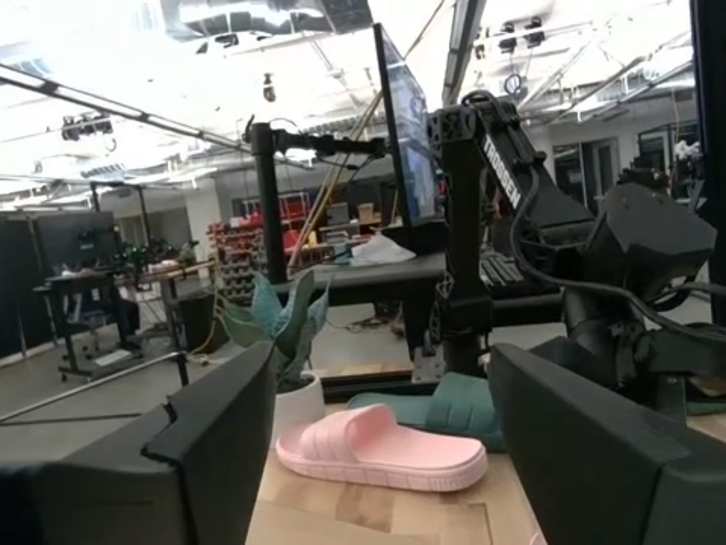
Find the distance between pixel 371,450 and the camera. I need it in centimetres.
Approximately 56.5 cm
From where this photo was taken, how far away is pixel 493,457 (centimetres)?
Approximately 55.2 cm
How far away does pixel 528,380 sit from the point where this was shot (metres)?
Approximately 0.089 m
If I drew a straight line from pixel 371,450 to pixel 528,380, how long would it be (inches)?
Approximately 20.1 in
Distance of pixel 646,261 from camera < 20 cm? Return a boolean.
False
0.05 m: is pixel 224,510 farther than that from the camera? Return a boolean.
True
